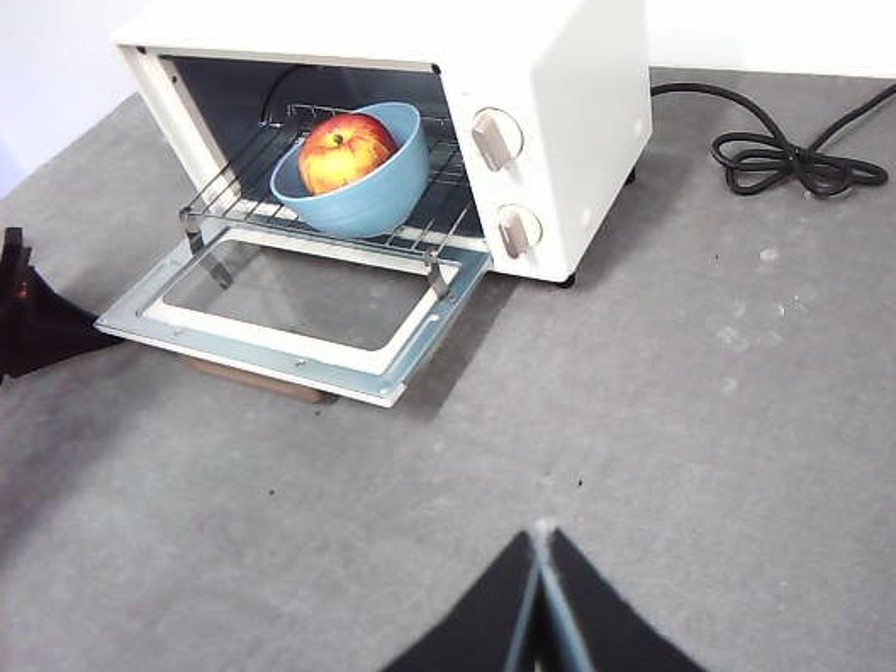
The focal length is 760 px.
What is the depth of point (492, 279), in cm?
65.0
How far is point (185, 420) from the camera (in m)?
0.60
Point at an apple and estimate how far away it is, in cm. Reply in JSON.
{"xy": [350, 145], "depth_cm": 53.7}
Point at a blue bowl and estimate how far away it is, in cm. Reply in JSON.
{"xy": [369, 207], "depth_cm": 53.0}
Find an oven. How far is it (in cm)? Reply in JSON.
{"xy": [526, 90], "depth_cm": 46.9}
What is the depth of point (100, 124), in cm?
94.8
